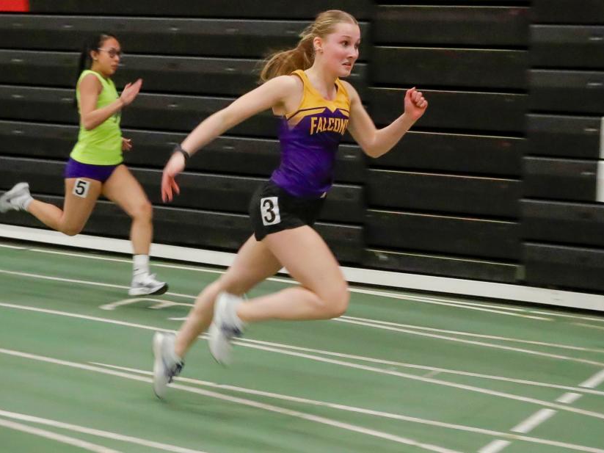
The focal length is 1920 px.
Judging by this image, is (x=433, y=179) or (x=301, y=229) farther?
(x=433, y=179)

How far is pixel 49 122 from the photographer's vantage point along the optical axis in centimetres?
1747

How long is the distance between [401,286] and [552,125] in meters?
1.93

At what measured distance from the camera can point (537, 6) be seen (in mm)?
13507

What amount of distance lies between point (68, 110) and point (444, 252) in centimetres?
438

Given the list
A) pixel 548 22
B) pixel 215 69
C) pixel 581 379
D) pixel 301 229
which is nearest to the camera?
pixel 301 229

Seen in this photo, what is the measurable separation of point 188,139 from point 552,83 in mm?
5708

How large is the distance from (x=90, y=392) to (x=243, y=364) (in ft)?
4.35

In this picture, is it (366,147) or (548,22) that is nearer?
(366,147)

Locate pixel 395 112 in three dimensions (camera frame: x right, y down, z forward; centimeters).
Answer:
(71, -87, 1471)

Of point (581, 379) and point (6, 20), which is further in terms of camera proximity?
point (6, 20)

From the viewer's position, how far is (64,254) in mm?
16810

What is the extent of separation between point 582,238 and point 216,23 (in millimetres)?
3903

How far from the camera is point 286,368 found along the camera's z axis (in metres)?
10.5

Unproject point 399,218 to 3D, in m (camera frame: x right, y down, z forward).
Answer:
(0.75, -0.06, 14.76)

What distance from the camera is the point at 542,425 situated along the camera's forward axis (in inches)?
349

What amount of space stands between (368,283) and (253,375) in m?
4.79

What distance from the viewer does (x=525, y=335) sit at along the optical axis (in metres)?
12.3

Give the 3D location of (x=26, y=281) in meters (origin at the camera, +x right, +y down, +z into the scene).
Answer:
(-2.10, 0.42, 14.59)

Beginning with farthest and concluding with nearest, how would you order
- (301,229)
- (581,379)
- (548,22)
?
1. (548,22)
2. (581,379)
3. (301,229)

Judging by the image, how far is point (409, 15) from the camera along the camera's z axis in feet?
47.3

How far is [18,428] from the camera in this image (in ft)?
27.9

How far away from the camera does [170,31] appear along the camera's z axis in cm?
1621
